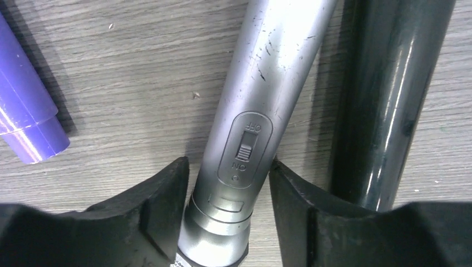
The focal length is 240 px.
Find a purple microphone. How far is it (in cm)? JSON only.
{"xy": [25, 119], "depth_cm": 12.0}
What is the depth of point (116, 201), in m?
0.08
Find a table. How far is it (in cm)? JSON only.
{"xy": [139, 67], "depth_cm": 12.8}
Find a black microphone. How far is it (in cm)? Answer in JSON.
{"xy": [384, 100], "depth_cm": 9.6}
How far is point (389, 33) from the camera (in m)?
0.09
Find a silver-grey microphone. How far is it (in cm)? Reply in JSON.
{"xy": [266, 72], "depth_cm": 9.1}
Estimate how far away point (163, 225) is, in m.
0.10
